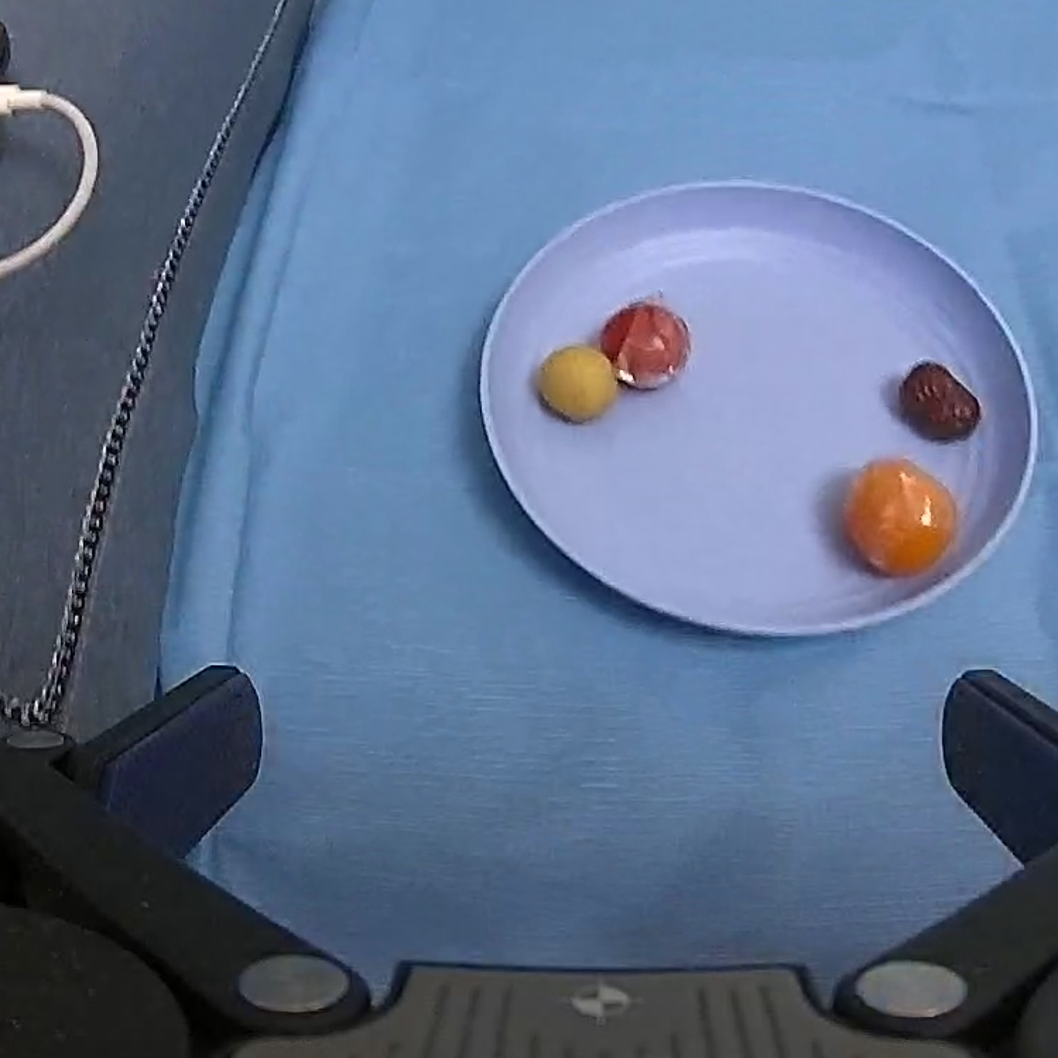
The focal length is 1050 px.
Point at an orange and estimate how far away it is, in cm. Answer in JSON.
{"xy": [899, 516], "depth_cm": 33.2}
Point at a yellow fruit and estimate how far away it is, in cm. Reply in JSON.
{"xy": [574, 386], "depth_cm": 37.2}
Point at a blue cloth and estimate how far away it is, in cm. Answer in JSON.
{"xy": [924, 75], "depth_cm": 51.5}
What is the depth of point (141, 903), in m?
0.067
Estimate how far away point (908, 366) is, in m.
0.394
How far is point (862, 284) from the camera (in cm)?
41.5
